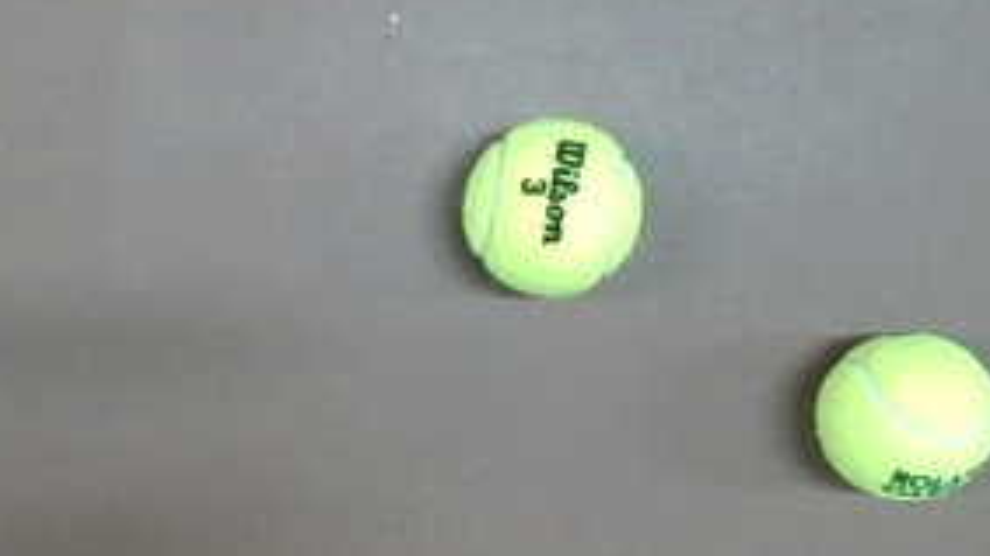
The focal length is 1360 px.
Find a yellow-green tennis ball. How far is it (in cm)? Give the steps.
Position in the image: (904, 407)
Edges: (909, 333), (909, 498)
Size in the image = 498 - 333 = 165 px
Actual size ~ 6.5 cm
Distance = focal length * actual size / size in the image = 1360 * 6.5 / 165 = 53.6 cm
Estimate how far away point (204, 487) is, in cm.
58.2
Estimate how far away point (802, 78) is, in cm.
55.3
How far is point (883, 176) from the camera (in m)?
0.56
